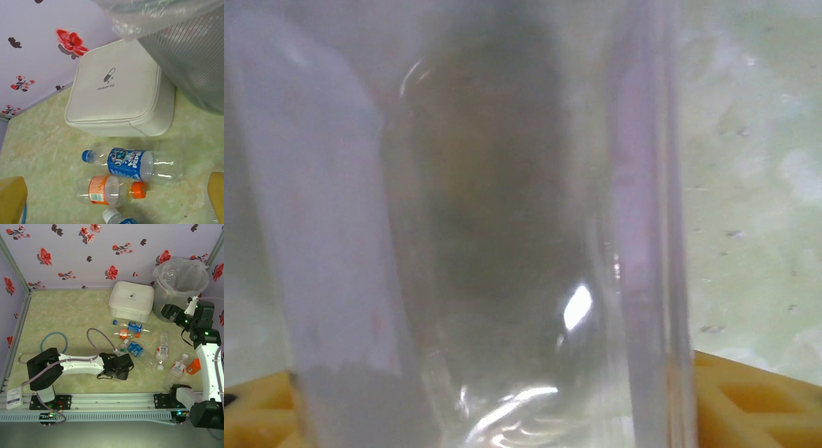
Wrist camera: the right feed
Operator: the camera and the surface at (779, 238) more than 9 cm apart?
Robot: Yes
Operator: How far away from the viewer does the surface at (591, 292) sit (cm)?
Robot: 11.2 cm
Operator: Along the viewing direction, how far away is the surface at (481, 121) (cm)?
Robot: 10.0 cm
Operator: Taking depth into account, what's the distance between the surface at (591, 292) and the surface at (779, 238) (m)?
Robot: 0.064 m
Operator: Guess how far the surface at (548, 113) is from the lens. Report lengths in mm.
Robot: 102 mm
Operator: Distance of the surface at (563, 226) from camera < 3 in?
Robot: No
